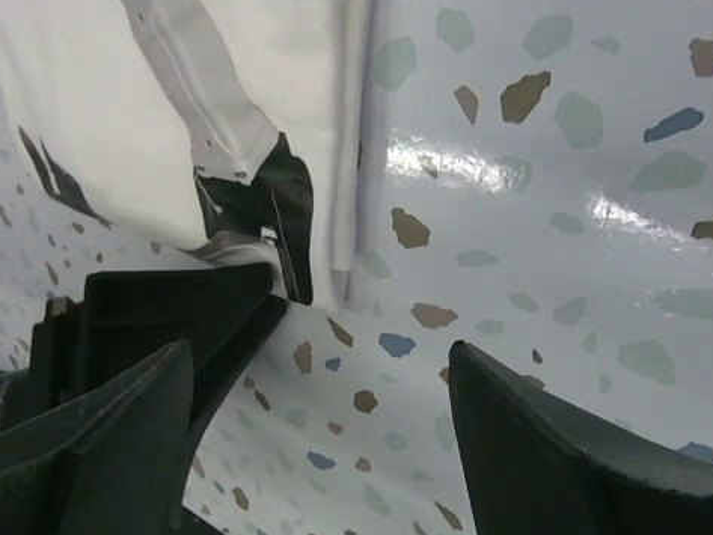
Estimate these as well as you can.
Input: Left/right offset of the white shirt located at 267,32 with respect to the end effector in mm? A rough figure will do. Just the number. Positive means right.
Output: -21
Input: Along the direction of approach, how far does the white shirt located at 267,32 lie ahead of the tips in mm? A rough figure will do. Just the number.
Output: 133
